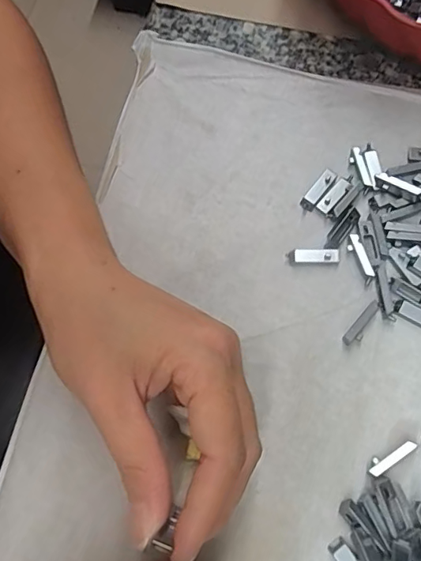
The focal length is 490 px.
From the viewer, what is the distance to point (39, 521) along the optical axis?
8.73 inches

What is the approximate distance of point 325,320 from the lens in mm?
235

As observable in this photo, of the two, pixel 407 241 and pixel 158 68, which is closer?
pixel 407 241

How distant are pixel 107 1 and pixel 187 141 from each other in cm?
119.3

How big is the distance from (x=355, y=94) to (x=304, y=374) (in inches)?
6.25

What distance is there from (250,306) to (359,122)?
122mm

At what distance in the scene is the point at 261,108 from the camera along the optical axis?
0.275m

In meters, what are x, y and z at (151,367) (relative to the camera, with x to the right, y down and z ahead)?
(-0.019, 0.030, 0.177)

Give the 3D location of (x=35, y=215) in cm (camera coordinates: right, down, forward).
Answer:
(-7.1, -2.7, 21.5)

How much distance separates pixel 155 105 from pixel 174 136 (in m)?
0.023

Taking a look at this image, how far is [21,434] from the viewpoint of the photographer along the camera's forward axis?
0.233 m

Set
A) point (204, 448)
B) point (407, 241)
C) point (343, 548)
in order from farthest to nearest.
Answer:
point (407, 241), point (343, 548), point (204, 448)

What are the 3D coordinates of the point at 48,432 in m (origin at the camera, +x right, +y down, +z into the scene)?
(-0.070, 0.067, 0.231)

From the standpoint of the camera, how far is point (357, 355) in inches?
8.98

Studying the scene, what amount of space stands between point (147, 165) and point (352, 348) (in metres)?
0.145

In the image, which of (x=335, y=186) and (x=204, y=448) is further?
(x=335, y=186)

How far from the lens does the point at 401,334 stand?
22.8 cm

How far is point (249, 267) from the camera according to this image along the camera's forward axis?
246mm

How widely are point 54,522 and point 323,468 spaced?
0.117m

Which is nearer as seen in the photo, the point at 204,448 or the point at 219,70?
the point at 204,448

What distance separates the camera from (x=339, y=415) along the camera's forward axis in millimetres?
222

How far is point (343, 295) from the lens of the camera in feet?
0.778

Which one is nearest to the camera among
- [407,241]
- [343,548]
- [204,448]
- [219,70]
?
[204,448]
